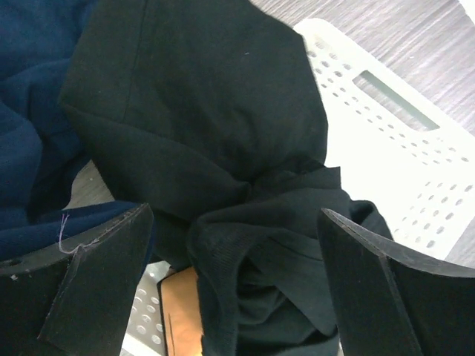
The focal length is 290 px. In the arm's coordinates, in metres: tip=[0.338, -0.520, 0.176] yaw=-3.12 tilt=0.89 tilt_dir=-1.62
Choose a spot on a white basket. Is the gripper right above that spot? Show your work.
White basket: pixel (416, 174)
Where the gripper would land: (226, 202)
Offset right in the picture ≈ 0.207 m
Offset up in the picture ≈ 0.026 m
Picture right, in the arm's axes = (cos(yaw), sin(yaw)) = (cos(-3.12), sin(-3.12)) = (-1.000, -0.022)
Picture up, in the arm's axes = (-sin(yaw), cos(yaw)) = (0.022, -1.000)
Move = offset right · picture right + offset up · picture up = 0.207 · (-1.000, -0.022) + 0.026 · (0.022, -1.000) = (-0.206, -0.031) m
Target = tip + move = (0.338, -0.520) + (-0.206, -0.031) = (0.132, -0.551) m
Distance to move = √((-0.206)² + (-0.031)²) = 0.208 m
Lined up (within 0.02 m)? 0.208 ≥ 0.02, so no
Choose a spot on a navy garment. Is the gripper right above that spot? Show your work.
Navy garment: pixel (41, 125)
Where the gripper would land: (226, 202)
Offset right in the picture ≈ -0.121 m
Offset up in the picture ≈ 0.051 m
Picture right, in the arm's axes = (cos(yaw), sin(yaw)) = (cos(-3.12), sin(-3.12)) = (-1.000, -0.022)
Picture up, in the arm's axes = (-sin(yaw), cos(yaw)) = (0.022, -1.000)
Move = offset right · picture right + offset up · picture up = -0.121 · (-1.000, -0.022) + 0.051 · (0.022, -1.000) = (0.122, -0.048) m
Target = tip + move = (0.338, -0.520) + (0.122, -0.048) = (0.460, -0.568) m
Distance to move = √(0.122² + (-0.048)²) = 0.131 m
Lined up (within 0.02 m)? 0.131 ≥ 0.02, so no
